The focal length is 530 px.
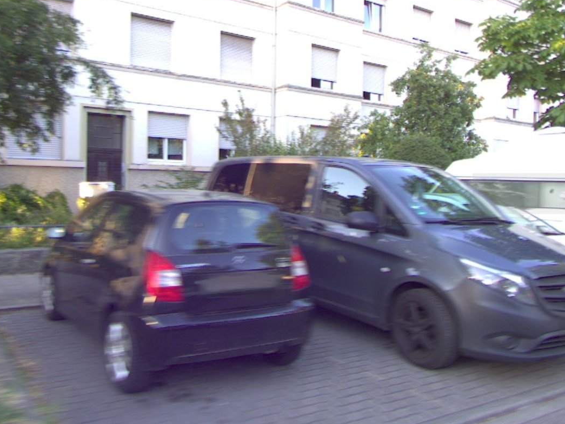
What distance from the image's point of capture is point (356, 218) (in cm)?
523

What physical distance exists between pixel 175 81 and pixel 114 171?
3614 millimetres

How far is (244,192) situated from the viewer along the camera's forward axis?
14.6 ft

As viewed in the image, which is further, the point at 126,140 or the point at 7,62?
the point at 126,140

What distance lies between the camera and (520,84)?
12063 millimetres

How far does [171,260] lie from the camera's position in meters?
3.75

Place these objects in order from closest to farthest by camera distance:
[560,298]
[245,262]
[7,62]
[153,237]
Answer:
[153,237], [245,262], [560,298], [7,62]

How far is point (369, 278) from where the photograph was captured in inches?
211

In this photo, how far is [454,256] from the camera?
474 centimetres

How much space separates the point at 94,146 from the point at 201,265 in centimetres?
1364

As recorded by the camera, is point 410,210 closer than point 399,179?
Yes

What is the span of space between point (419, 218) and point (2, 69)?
24.4 feet

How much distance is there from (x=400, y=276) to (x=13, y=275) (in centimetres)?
569

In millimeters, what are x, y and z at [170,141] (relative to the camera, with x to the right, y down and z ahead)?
(-3967, -2373, 18332)

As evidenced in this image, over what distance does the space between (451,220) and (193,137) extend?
46.4 ft

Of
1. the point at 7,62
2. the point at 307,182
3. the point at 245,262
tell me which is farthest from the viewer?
the point at 7,62

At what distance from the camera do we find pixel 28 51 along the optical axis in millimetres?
8571

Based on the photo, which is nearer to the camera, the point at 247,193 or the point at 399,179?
the point at 247,193

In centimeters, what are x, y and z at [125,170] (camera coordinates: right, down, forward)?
(-507, -128, 1663)

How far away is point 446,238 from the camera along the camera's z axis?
4896 mm

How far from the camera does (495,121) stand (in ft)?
96.3

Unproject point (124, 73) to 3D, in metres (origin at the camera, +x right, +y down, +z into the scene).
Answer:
(-5.03, -4.24, 16.31)

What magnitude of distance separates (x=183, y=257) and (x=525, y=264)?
282 cm
